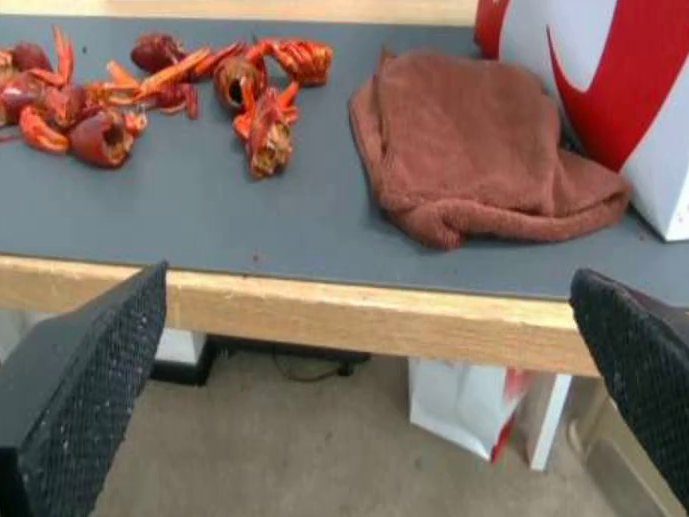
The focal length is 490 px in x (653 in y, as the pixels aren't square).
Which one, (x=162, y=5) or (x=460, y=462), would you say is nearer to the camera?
(x=162, y=5)

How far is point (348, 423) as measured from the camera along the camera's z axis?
3.997 ft

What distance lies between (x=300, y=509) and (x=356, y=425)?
21.8 cm

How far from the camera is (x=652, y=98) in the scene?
0.265m

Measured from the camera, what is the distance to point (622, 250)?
0.263 m

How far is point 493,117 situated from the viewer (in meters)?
0.325

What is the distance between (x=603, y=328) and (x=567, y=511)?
3.716 feet

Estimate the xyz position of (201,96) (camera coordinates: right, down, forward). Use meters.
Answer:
(-0.122, -0.103, 0.410)

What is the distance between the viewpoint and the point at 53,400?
7.3 cm

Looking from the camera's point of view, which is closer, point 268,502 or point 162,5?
point 162,5

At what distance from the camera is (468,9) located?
657mm

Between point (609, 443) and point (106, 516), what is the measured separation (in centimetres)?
114.5

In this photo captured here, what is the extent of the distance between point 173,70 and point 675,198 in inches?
14.50

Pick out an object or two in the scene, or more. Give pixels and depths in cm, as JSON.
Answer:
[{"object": "rust-red towel", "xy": [474, 147], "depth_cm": 30.6}]

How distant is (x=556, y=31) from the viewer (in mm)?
336

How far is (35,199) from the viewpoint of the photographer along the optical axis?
0.289 m

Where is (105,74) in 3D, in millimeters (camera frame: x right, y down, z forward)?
(-226, -130, 450)

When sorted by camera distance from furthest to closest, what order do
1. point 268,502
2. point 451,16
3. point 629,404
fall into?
1. point 268,502
2. point 451,16
3. point 629,404
